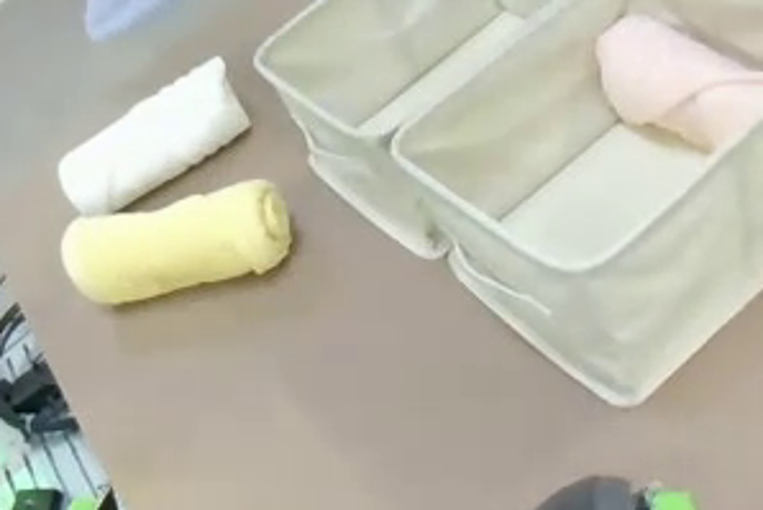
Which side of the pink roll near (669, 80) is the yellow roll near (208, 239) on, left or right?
Left
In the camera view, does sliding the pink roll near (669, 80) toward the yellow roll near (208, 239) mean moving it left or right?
Left
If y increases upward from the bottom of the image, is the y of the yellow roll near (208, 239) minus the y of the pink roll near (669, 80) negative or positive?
Negative
